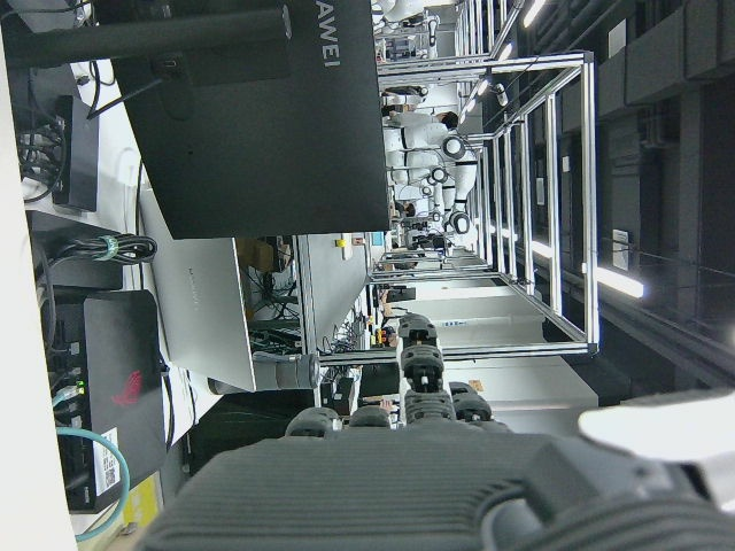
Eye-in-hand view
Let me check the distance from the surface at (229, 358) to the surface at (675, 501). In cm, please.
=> Around 83.7cm.
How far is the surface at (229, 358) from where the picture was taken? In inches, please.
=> Depth: 33.7in.
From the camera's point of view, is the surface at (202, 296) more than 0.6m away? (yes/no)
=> Yes
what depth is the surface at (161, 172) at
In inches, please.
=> Estimated at 27.9in.
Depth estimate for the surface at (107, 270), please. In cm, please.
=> I'd estimate 74.3cm.
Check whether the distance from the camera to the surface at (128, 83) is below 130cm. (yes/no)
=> Yes
